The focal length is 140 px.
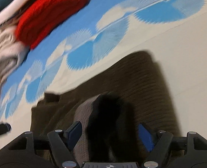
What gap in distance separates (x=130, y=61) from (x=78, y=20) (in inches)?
22.92

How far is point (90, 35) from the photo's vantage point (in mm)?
525

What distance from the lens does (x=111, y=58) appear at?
0.377 meters

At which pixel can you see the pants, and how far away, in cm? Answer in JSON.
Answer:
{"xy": [139, 83], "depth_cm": 22.8}

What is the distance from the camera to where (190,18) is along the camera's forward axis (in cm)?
28.9

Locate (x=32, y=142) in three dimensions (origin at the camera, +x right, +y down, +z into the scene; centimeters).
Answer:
(-4.4, 3.5, 7.2)

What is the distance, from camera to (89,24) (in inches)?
23.56

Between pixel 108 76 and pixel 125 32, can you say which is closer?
pixel 108 76

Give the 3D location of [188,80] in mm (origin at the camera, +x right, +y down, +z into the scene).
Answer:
(157, -8, 223)

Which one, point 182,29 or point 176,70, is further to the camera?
point 182,29

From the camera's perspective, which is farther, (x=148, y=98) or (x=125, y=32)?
(x=125, y=32)

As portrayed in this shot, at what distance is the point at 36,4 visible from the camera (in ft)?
2.446

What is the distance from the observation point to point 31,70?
29.55 inches

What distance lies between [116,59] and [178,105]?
206mm

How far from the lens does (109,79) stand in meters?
0.272

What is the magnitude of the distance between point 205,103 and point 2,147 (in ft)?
2.858

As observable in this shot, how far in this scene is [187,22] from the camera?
29.0 centimetres

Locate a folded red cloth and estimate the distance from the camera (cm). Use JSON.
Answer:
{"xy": [50, 10], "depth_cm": 76.9}

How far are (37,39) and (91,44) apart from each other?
66.6 centimetres
